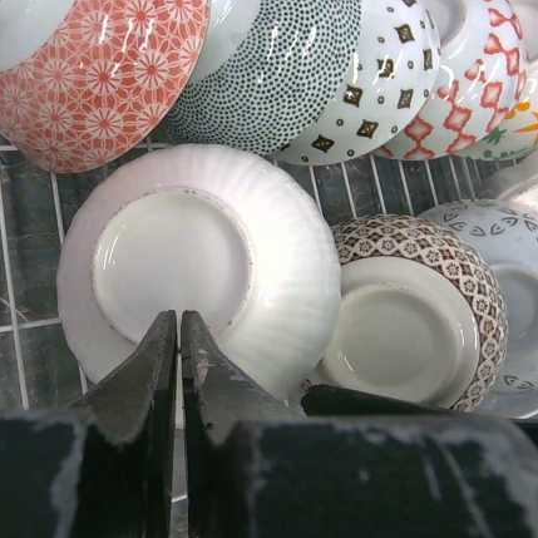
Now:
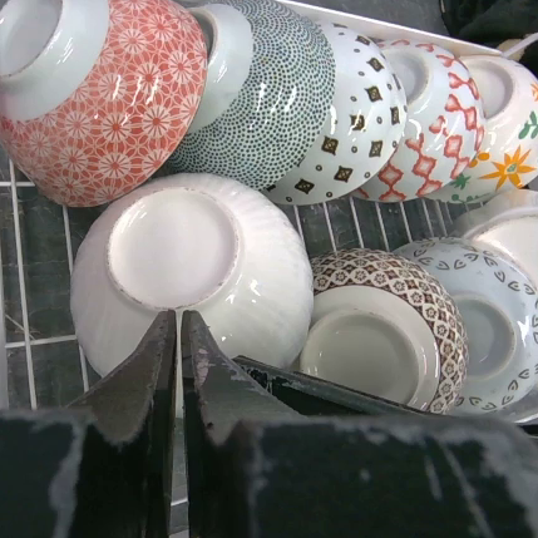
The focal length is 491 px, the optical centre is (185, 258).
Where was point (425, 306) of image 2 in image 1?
[463, 279]
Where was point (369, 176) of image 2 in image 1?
[396, 131]
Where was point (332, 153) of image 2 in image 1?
[356, 105]
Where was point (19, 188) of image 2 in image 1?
[3, 153]
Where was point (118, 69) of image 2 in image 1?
[104, 6]
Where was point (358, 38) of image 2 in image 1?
out of view
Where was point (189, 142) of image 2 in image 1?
[191, 94]
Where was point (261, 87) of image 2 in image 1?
[274, 25]
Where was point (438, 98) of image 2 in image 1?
[476, 38]
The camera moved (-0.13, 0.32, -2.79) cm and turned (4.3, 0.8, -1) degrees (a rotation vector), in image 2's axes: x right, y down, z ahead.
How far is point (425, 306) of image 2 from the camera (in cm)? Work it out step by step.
Same point in image 1: (463, 279)
Lens distortion: small
Without the rotation = (463, 279) rotated by (-4.3, -0.8, 1) degrees = (455, 321)
Parallax in x = 455 - 425 = 30 px
Pixels from centre = 455 - 185 = 270 px
Depth = (focal length * move right - pixels from centre * move ahead) / parallax = (491 * (-0.13) - 270 * (-2.79)) / 30 = (-63.83 - (-753.3)) / 30 = 689.47 / 30 = 23.0 cm
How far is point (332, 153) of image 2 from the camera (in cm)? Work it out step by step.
Same point in image 1: (356, 105)
Lens distortion: small
Without the rotation = (356, 105) rotated by (-4.3, -0.8, 1) degrees = (347, 148)
Parallax in x = 347 - 332 = 15 px
Pixels from centre = 347 - 185 = 162 px
Depth = (focal length * move right - pixels from centre * move ahead) / parallax = (491 * (-0.13) - 162 * (-2.79)) / 15 = (-63.83 - (-451.98)) / 15 = 388.15 / 15 = 25.9 cm
